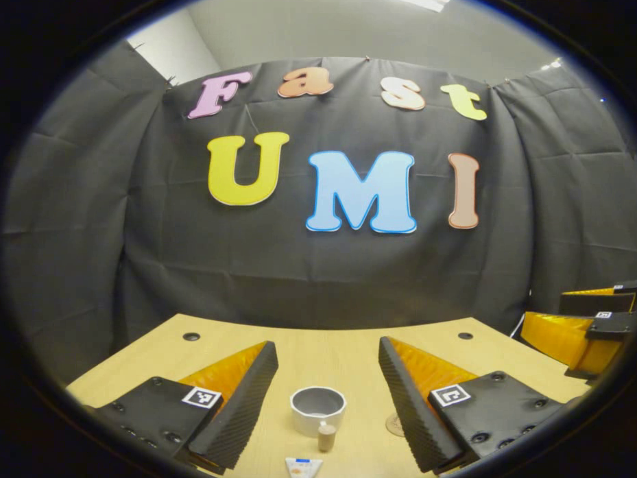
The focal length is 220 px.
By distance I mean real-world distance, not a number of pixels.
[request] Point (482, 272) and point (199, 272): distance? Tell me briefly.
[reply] The distance separating point (482, 272) and point (199, 272) is roughly 102.5 centimeters.
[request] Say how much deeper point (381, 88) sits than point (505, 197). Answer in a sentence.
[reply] The depth of point (381, 88) exceeds that of point (505, 197) by 8.8 centimeters.
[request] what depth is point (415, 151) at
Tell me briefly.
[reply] Point (415, 151) has a depth from the camera of 65.3 centimeters.
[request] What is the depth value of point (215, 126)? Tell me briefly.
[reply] The distance from the camera to point (215, 126) is 68.0 centimeters.
